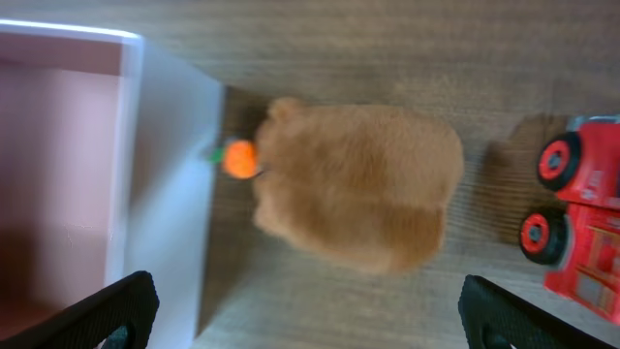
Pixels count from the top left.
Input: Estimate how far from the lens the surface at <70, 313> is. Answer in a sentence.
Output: The range from the camera to the surface at <70, 313> is 6.6 centimeters.
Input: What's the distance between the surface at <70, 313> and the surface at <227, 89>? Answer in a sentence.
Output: The segment joining the surface at <70, 313> and the surface at <227, 89> has a length of 17.9 centimeters.
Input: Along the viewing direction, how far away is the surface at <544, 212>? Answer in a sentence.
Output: The camera sees the surface at <544, 212> at a depth of 17.9 centimeters.
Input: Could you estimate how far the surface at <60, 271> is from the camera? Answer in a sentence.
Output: The distance between the lens and the surface at <60, 271> is 24.6 centimeters.
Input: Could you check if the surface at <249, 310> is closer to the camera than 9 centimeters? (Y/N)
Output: N.
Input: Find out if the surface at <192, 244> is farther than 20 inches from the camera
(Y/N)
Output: N.
